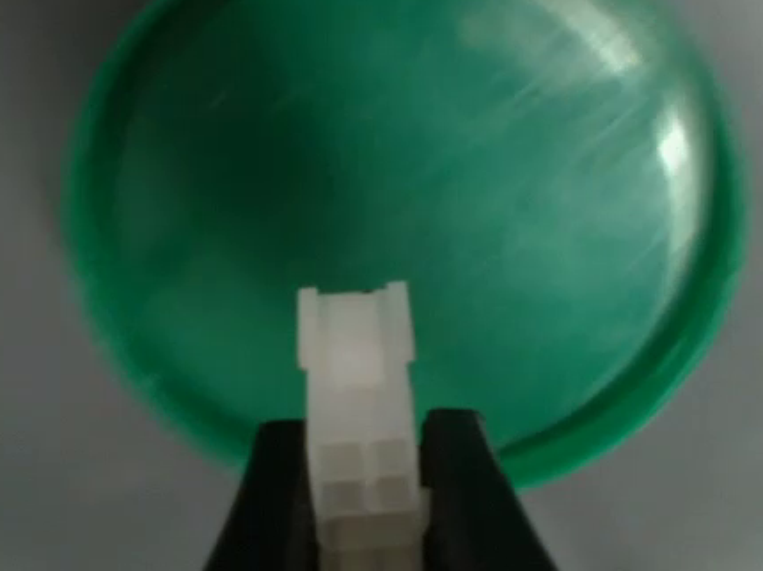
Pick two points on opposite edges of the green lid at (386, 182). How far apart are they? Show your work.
True span ≈ 8.2 cm
Opposite edges: (73, 153), (746, 216)
Span in the image = √((746 − 73)² + (216 − 153)²) = 676 px
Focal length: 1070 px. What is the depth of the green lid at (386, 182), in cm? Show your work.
Depth = focal length × true span / span in the image = 1070 × 8.2 / 676 = 13.0 cm
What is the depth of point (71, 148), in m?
0.134
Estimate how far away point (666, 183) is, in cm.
13.1
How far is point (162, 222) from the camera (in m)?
0.140
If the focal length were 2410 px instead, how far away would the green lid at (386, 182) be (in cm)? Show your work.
Depth = focal length × true span / span in the image = 2410 × 8.2 / 676 = 29.2 cm
